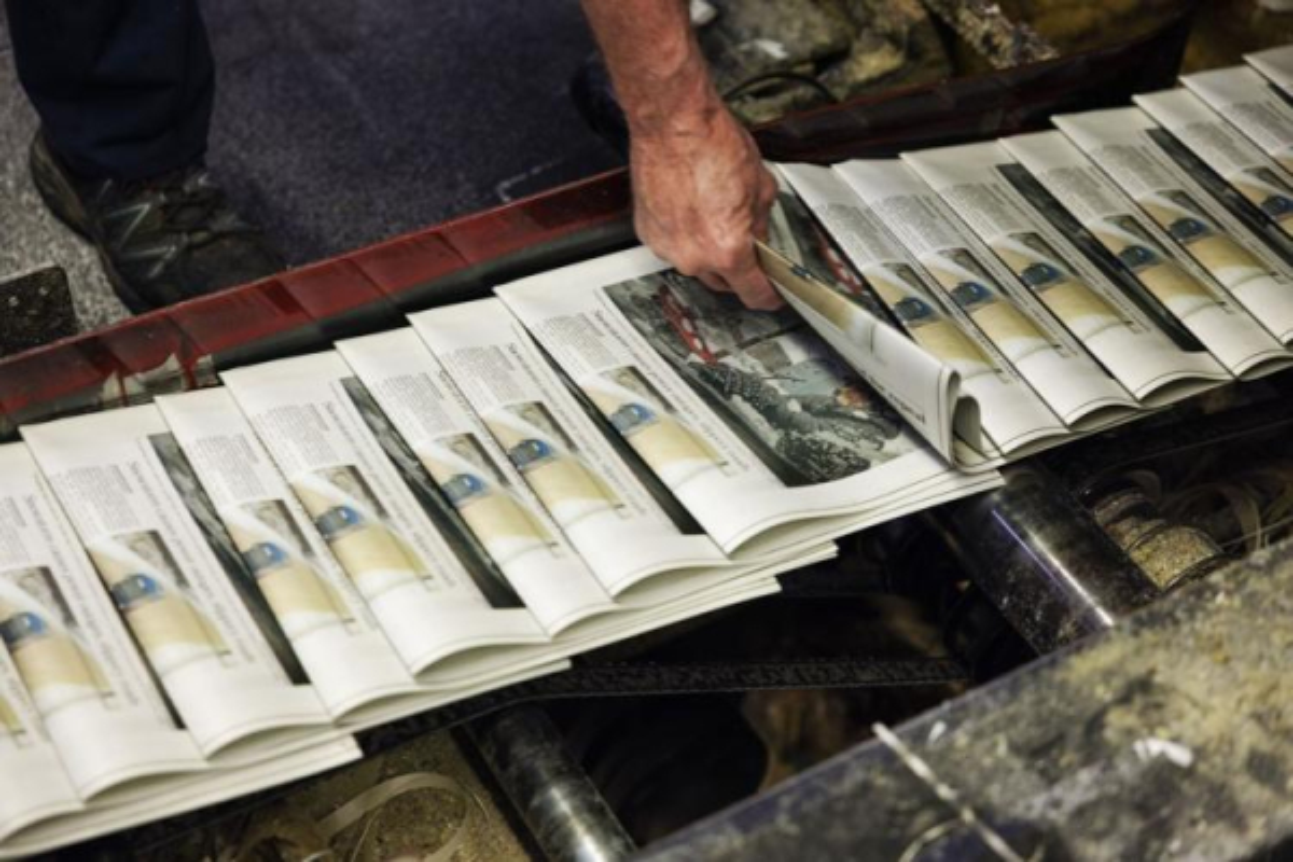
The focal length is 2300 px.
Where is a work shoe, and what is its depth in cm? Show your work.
Position in the image: (156, 231)
Endpoints: (33, 177), (279, 270)
Span in the image = √((279 − 33)² + (270 − 177)²) = 263 px
True span ≈ 24.0 cm
Depth = focal length × true span ÷ span in the image = 2300 × 24.0 ÷ 263 = 209.9 cm
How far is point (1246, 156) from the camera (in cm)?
192.9
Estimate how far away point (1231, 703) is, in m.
1.270
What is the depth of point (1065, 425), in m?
1.654
